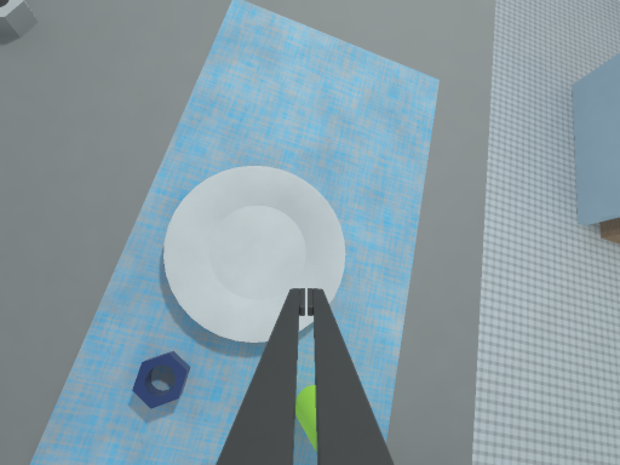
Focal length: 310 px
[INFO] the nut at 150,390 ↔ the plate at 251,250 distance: 5.0 inches
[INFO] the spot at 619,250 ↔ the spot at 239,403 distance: 74.6 inches
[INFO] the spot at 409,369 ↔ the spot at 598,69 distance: 79.3 inches
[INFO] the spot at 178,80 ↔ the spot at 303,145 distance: 5.3 inches
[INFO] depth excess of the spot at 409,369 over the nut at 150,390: 2.3 inches
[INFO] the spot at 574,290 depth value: 51.8 inches
